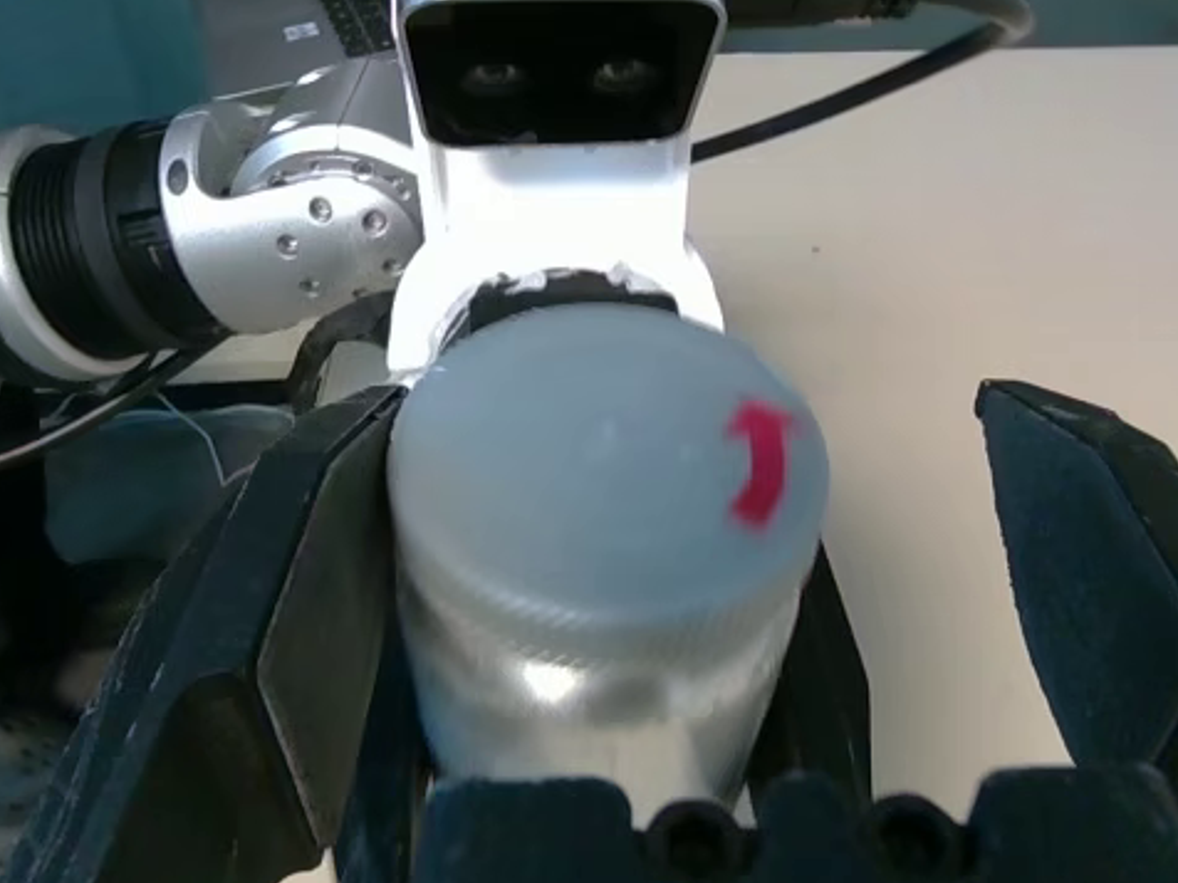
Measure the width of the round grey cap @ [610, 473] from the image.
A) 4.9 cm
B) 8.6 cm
A
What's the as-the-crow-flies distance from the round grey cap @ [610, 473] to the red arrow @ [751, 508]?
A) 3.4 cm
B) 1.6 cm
B
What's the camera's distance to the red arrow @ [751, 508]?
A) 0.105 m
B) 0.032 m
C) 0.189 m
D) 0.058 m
A
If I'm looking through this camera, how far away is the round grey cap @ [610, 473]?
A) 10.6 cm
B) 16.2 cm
A
